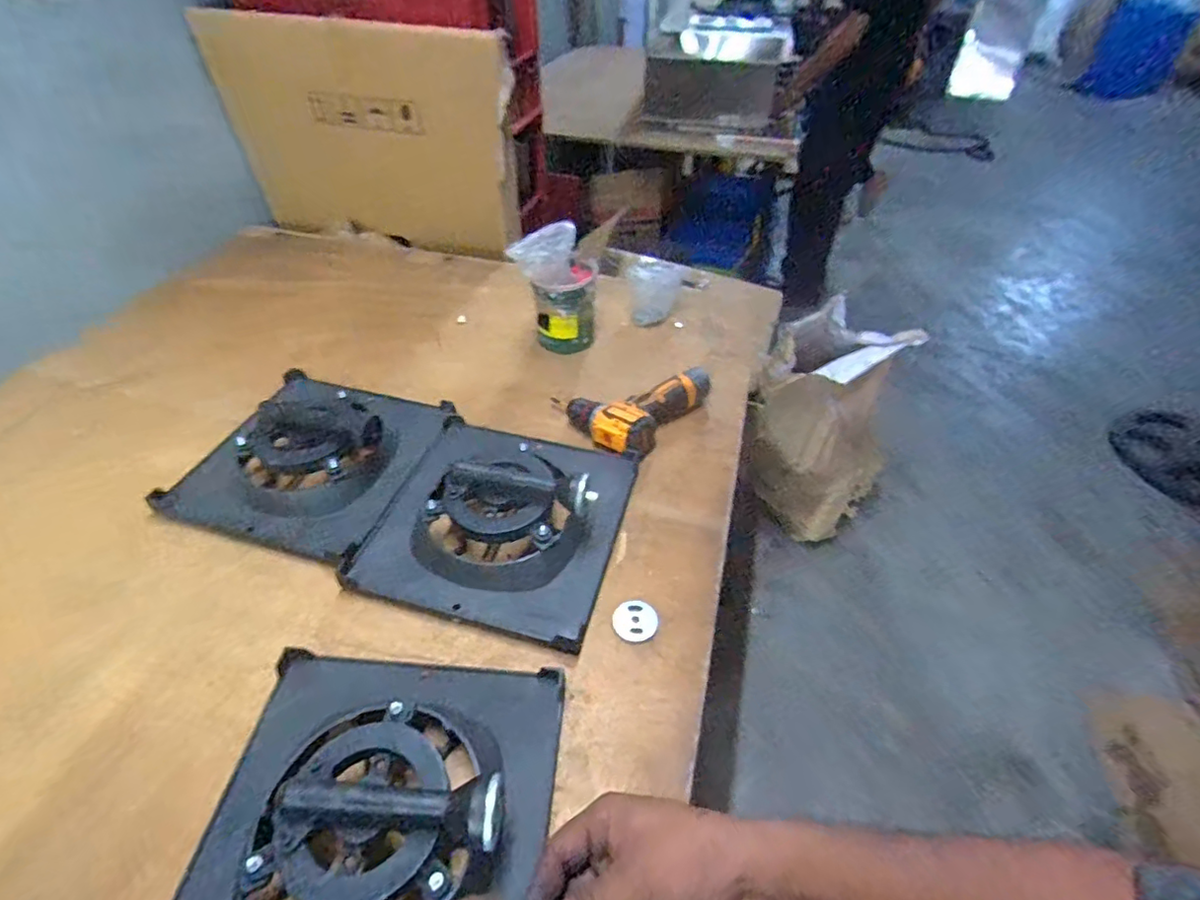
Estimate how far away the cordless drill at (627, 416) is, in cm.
88.7
